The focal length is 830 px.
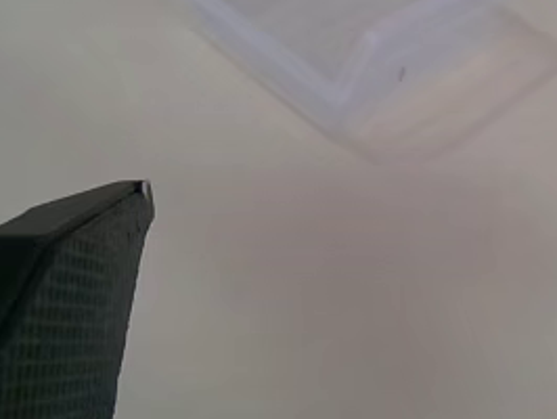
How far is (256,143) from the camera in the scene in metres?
0.286

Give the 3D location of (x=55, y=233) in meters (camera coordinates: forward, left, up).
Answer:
(0.080, 0.020, -0.002)

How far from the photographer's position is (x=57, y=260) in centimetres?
7.8

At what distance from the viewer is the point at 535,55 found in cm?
33.3

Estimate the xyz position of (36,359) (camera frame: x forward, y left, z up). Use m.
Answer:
(0.073, 0.020, -0.012)

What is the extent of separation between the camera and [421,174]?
0.283 m

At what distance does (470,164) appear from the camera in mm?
289

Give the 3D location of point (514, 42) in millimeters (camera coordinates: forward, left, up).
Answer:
(338, -99, 70)

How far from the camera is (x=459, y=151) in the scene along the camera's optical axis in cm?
29.3

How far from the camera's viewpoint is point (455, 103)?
12.19 inches

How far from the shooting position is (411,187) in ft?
0.913

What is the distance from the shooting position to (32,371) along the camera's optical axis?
0.236ft
